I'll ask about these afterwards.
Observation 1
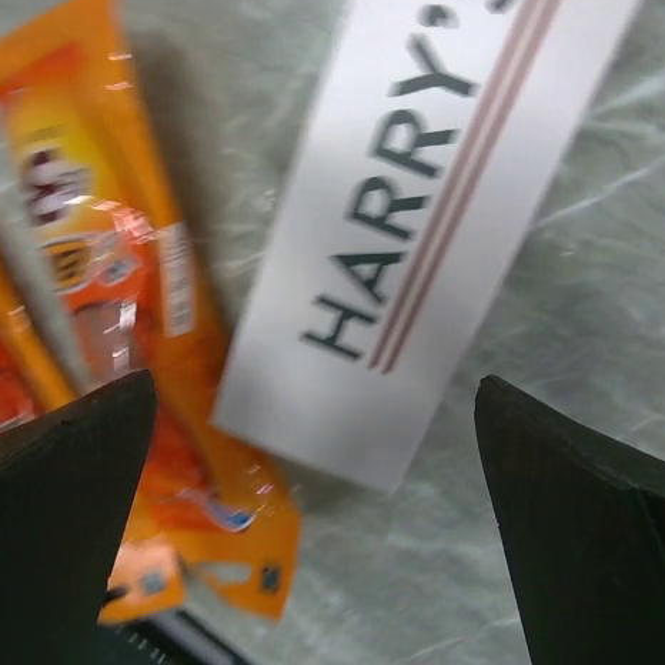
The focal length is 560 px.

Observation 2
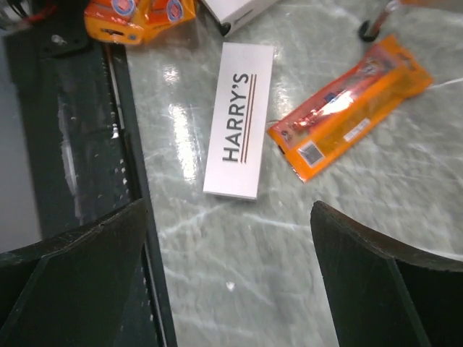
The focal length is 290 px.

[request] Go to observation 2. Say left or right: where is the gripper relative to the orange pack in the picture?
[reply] Left
